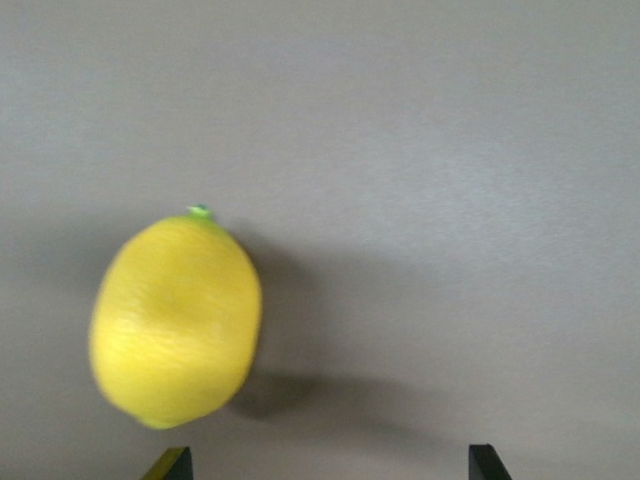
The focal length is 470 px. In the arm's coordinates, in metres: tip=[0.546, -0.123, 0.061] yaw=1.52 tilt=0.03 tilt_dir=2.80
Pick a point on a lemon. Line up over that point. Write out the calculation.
Lemon: pixel (175, 323)
Spot straight below the gripper: (337, 400)
Error right in the picture ≈ -0.055 m
Error up in the picture ≈ 0.045 m
Picture right, in the arm's axes = (cos(yaw), sin(yaw)) = (cos(1.52), sin(1.52)) = (0.051, 0.999)
Picture up, in the arm's axes = (-sin(yaw), cos(yaw)) = (-0.999, 0.051)
Move = error right × picture right + error up × picture up = -0.055 × (0.051, 0.999) + 0.045 × (-0.999, 0.051) = (-0.048, -0.053) m
New position = tip + move = (0.546, -0.123) + (-0.048, -0.053) = (0.498, -0.176) m
Distance to move = √((-0.048)² + (-0.053)²) = 0.072 m
Lined up to begin with (within 0.02 m)? 0.072 ≥ 0.02, so no
